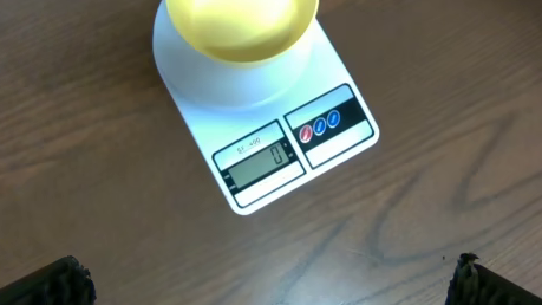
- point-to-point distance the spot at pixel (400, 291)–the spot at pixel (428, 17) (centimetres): 27
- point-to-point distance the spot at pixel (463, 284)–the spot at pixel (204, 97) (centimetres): 27
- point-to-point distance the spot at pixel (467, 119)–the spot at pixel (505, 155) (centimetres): 5
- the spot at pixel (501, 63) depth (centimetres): 38
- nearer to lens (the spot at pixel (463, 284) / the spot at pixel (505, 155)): spot at pixel (463, 284)
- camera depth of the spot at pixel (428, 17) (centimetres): 39
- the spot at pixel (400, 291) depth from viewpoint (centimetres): 34
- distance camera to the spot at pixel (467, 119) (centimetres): 37
